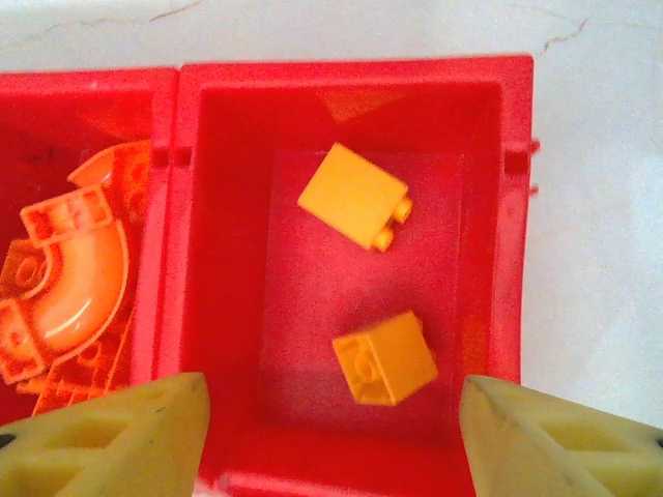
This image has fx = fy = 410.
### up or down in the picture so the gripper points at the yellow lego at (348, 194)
Up.

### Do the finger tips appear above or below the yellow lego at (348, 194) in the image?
The finger tips appear below the yellow lego at (348, 194) in the image.

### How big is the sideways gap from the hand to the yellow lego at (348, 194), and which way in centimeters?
I'd say 0.6cm to the right.

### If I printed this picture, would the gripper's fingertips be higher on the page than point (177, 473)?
Yes.

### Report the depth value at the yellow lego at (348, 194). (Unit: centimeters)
Depth: 17.7cm.

